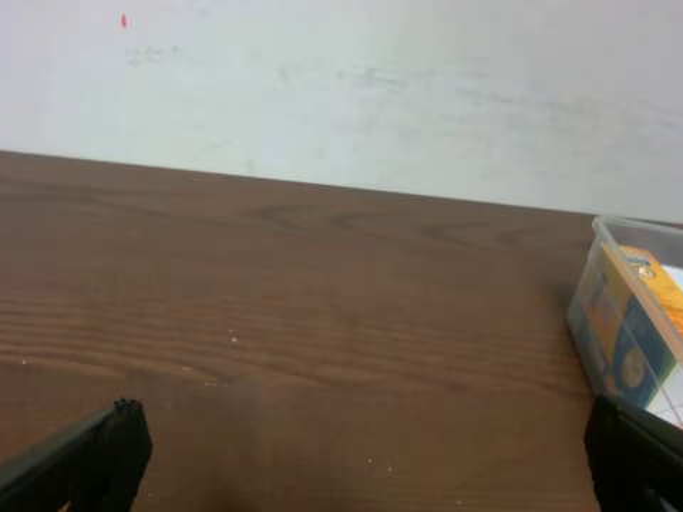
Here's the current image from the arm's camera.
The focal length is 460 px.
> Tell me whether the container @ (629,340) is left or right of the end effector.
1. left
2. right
2. right
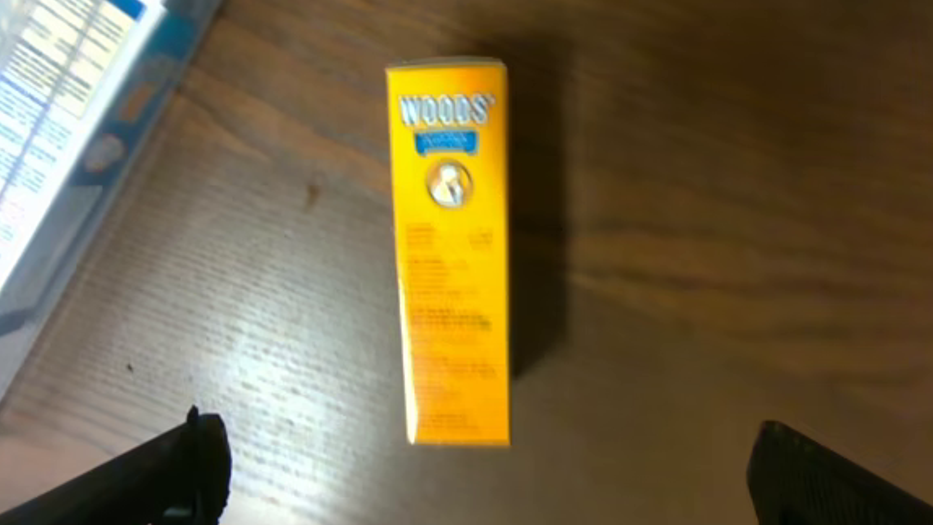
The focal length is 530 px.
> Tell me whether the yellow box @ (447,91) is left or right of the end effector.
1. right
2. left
2. left
